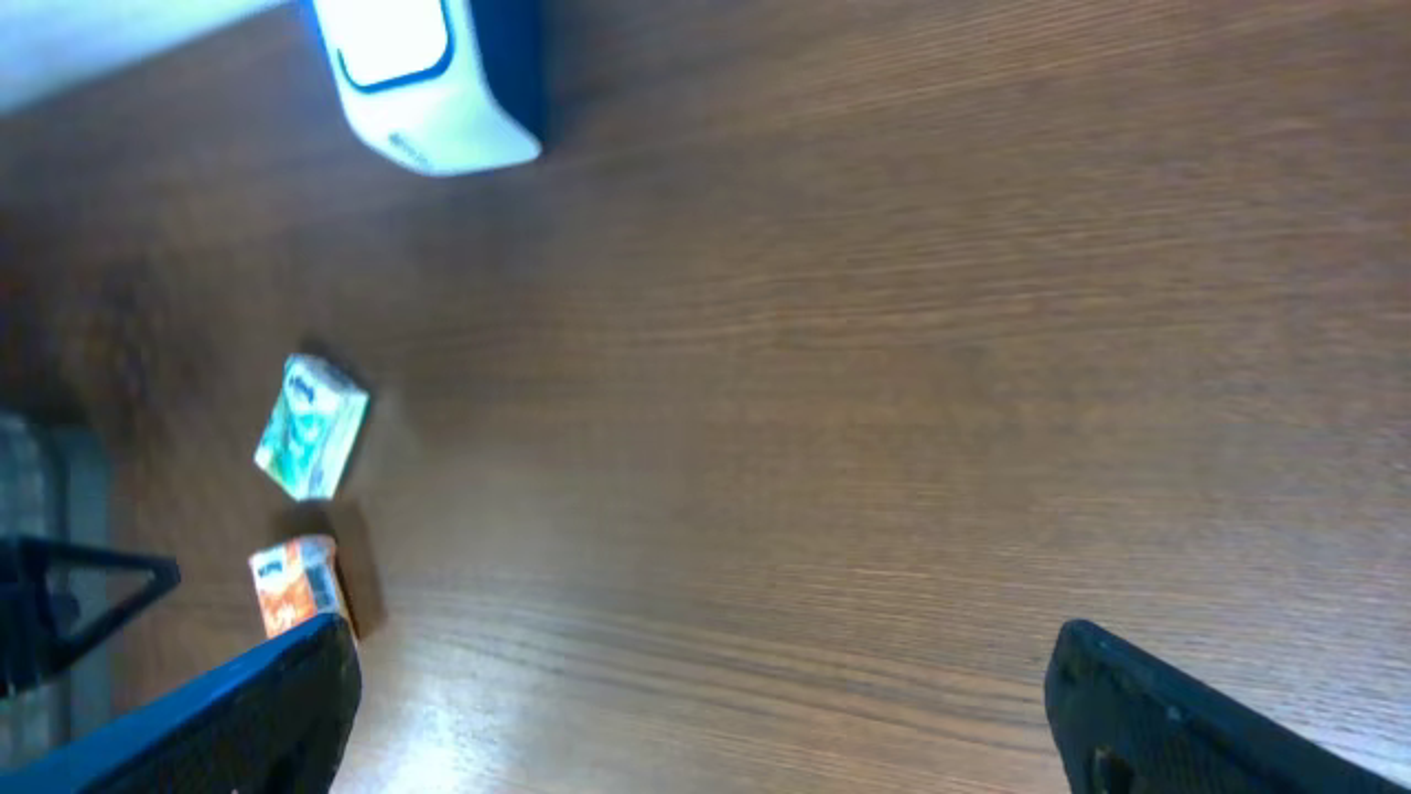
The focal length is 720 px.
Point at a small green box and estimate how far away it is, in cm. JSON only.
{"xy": [320, 406], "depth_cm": 42.2}
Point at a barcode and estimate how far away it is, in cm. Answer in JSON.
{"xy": [320, 585], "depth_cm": 43.6}
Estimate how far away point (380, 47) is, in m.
0.344
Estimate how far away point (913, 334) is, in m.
0.308
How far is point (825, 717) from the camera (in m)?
0.324
